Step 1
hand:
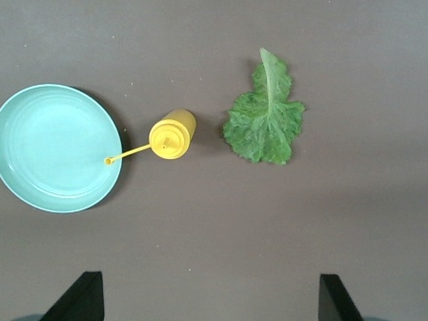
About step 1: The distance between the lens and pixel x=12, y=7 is 54.7cm.
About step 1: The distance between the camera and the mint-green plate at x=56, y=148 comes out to 58.8cm.
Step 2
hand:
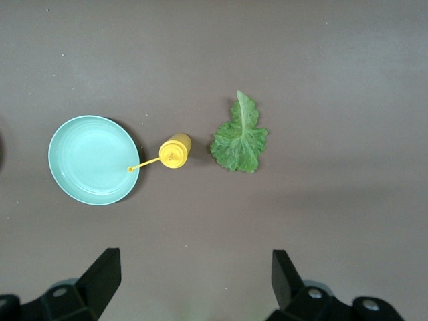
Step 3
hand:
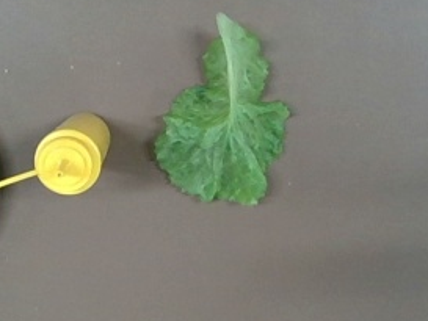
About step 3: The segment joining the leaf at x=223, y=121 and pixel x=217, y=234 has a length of 11.3cm.
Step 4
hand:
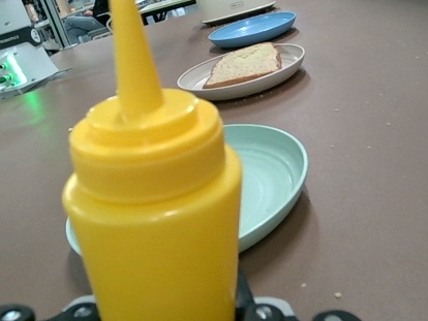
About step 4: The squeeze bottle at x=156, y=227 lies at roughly 7.8cm from the camera.
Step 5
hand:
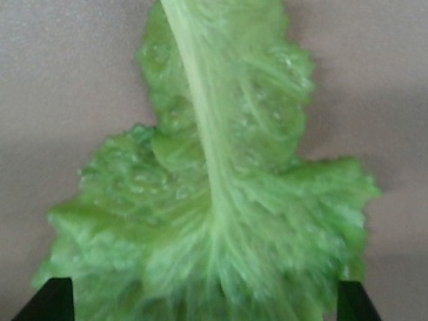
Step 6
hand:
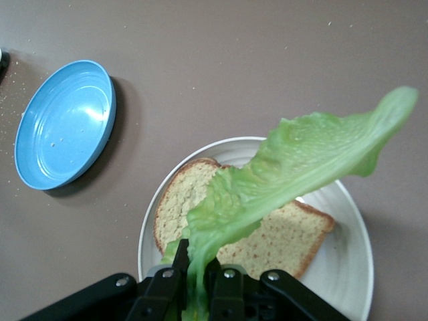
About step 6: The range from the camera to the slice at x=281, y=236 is 20.5cm.
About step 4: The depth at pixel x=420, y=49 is 53.6cm.
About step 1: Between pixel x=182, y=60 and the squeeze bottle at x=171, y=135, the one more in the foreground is the squeeze bottle at x=171, y=135.
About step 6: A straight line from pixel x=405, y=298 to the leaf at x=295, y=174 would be 14.1cm long.
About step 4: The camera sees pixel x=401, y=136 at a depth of 34.8cm.
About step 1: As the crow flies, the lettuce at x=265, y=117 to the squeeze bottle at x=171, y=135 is 17.5cm.
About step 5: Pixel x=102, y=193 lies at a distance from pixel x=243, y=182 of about 5.4cm.
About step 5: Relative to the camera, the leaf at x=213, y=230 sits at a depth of 15.0cm.
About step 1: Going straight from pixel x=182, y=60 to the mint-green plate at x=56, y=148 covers 23.9cm.
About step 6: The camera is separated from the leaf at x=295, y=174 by 12.8cm.
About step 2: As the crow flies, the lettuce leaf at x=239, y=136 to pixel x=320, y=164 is 19.5cm.
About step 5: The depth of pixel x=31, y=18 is 16.3cm.
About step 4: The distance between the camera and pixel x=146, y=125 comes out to 7.5cm.
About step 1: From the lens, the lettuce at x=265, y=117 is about 54.0cm away.
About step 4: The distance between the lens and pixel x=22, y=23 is 103.3cm.
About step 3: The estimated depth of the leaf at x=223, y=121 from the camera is 54.8cm.
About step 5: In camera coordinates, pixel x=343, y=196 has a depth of 15.8cm.
